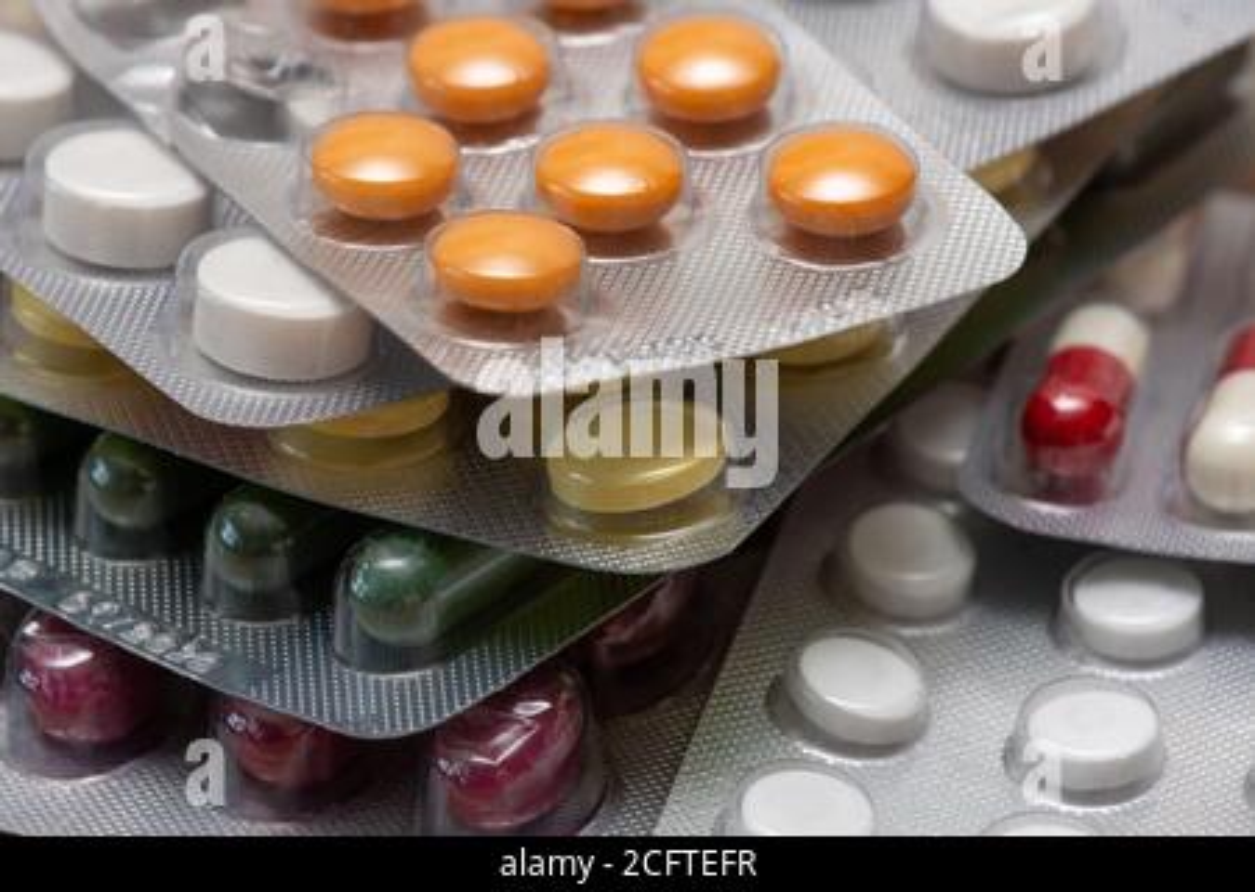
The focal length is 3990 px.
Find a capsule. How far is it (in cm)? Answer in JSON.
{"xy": [419, 597], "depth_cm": 22.1}
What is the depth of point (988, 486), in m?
0.237
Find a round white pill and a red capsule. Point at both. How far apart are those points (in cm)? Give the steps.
Round white pill: pixel (274, 316), depth ≈ 22.1 cm
Red capsule: pixel (1083, 400), depth ≈ 23.9 cm
Gap in the image plane ≈ 4.7 cm
Depth gap = 23.9 - 22.1 = 1.8 cm
Total distance = √(gap in the image plane² + depth gap²) = √(4.7² + 1.8²) = 5.0 cm
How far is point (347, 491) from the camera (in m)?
0.223
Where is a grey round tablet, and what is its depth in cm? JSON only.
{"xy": [1091, 737], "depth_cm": 22.3}
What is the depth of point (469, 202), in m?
0.231
